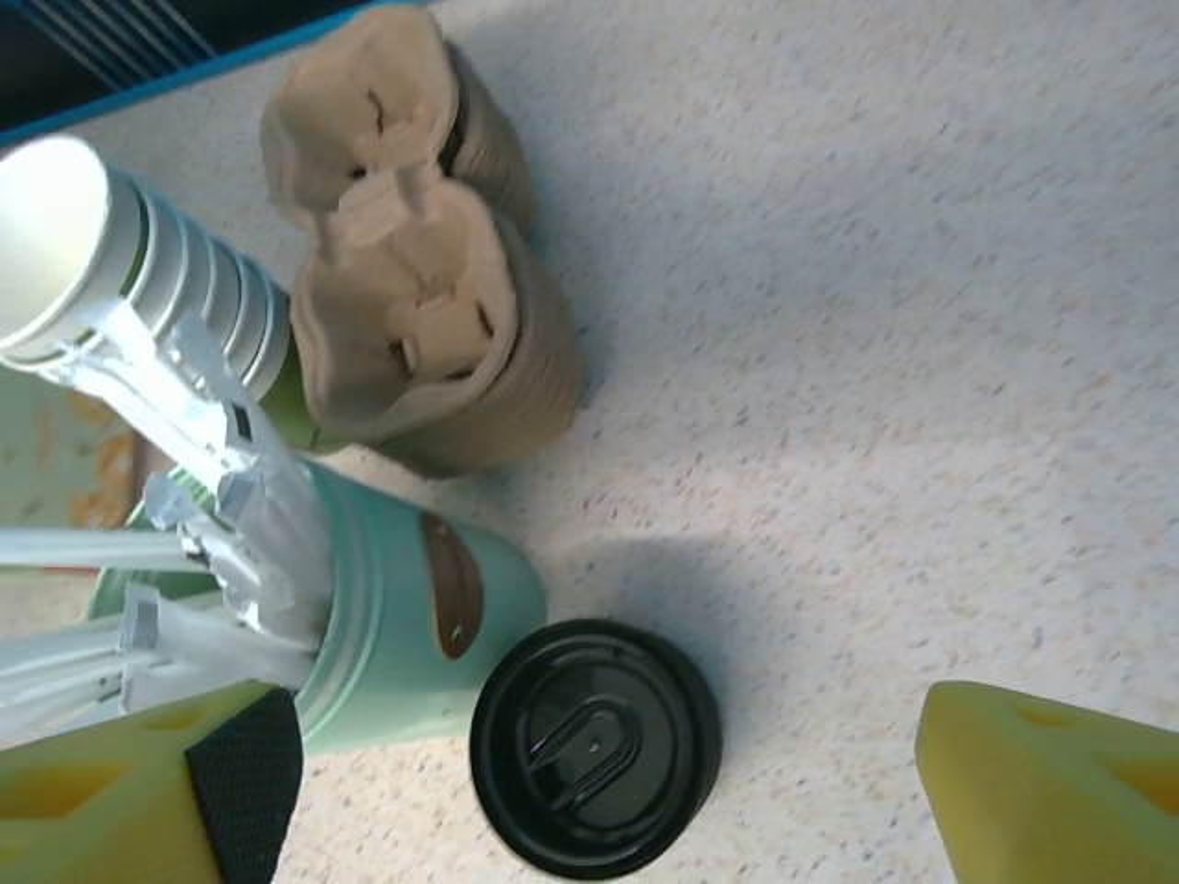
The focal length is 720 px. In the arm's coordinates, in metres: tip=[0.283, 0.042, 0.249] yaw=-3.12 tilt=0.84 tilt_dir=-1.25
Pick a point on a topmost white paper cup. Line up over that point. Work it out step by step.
Topmost white paper cup: pixel (70, 216)
Spot straight below the gripper: (780, 704)
Error right in the image ≈ -0.250 m
Error up in the image ≈ 0.191 m
Image right, in the arm's axes = (cos(yaw), sin(yaw)) = (cos(-3.12), sin(-3.12)) = (-1.000, -0.022)
Image up, in the arm's axes = (-sin(yaw), cos(yaw)) = (0.022, -1.000)
Move = error right × image right + error up × image up = -0.250 × (-1.000, -0.022) + 0.191 × (0.022, -1.000) = (0.254, -0.185) m
New position = tip + move = (0.283, 0.042) + (0.254, -0.185) = (0.537, -0.143) m
Length of the move = √(0.254² + (-0.185)²) = 0.314 m
Lined up before moving (within 0.02 m)? 0.314 ≥ 0.02, so no
